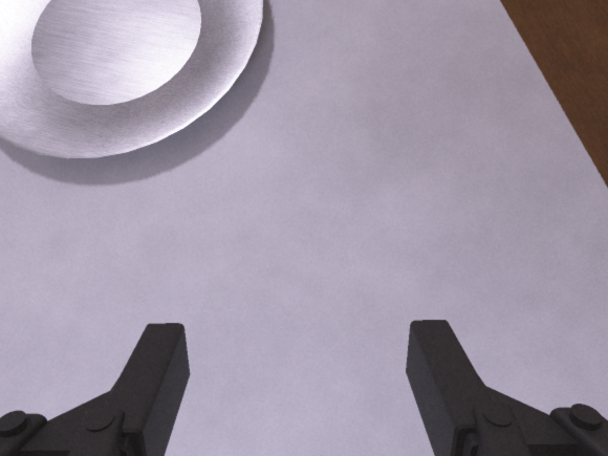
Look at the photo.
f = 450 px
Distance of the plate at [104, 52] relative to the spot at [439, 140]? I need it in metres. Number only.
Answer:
0.255
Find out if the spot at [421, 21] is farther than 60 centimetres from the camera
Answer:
No
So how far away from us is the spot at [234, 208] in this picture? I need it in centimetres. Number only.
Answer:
29.4
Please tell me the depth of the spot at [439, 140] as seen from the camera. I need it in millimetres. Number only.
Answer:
300
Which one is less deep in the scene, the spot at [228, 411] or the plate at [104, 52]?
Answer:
spot at [228, 411]
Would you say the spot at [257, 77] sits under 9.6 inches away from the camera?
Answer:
No
